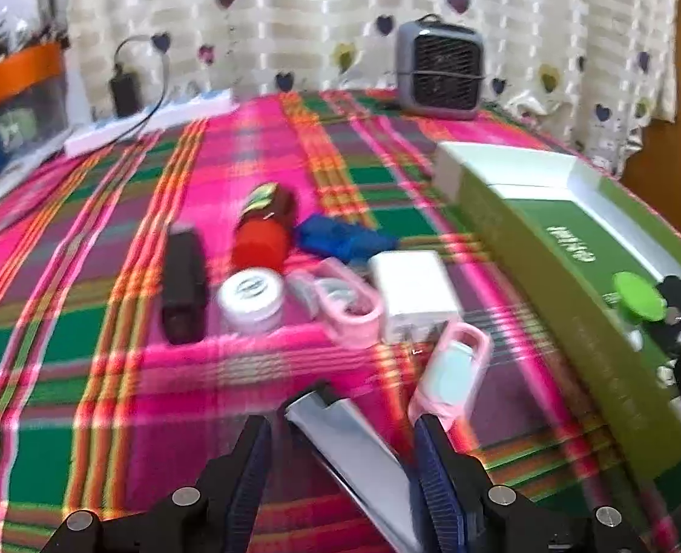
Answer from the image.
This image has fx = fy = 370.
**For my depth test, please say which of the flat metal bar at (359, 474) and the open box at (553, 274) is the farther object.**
the open box

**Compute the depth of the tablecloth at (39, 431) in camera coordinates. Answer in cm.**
11.4cm

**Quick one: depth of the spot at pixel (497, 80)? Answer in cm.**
73.9cm

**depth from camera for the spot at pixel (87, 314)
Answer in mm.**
170mm

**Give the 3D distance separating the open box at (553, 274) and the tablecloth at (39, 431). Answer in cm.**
24.8cm

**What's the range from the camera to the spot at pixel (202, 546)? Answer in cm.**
5.7cm

